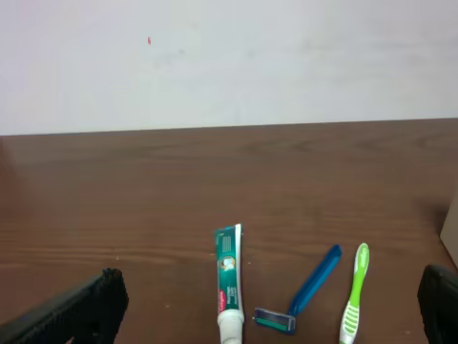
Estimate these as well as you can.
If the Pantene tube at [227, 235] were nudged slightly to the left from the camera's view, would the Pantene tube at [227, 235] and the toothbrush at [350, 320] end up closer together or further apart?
Further apart
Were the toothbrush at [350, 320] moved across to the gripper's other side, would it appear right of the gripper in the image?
No
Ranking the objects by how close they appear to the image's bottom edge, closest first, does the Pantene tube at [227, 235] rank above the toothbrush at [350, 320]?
No
